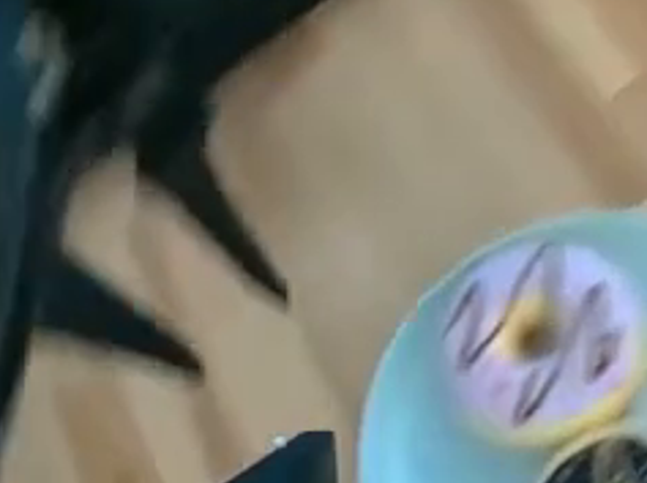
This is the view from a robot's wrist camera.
<question>Would the test x < width / 2 evaluate to true for the pink donut?</question>
<answer>no</answer>
<question>Which way should the camera pan to push the pink donut further from the centre of the view, left or right?</question>
<answer>left</answer>
